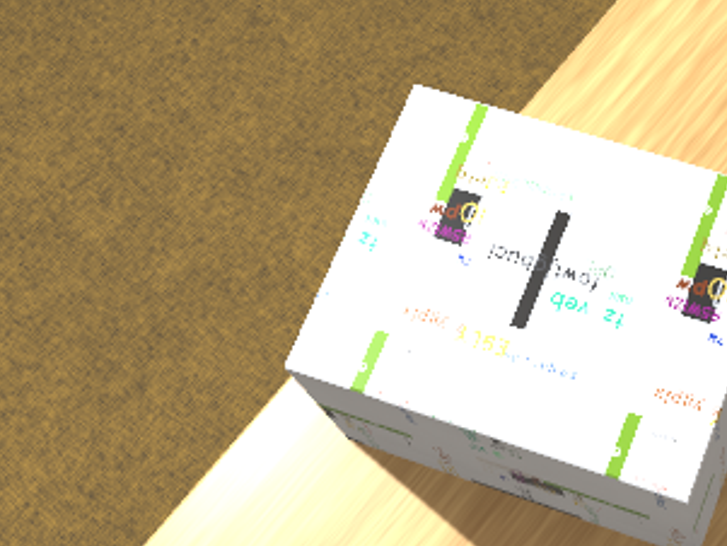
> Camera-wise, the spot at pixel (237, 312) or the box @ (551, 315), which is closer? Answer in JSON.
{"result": "box @ (551, 315)"}
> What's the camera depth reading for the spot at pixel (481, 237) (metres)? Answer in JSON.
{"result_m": 0.562}
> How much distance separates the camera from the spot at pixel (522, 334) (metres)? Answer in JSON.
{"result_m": 0.543}
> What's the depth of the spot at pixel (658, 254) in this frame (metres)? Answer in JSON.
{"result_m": 0.542}
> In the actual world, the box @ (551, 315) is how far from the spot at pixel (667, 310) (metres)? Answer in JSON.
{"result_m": 0.043}
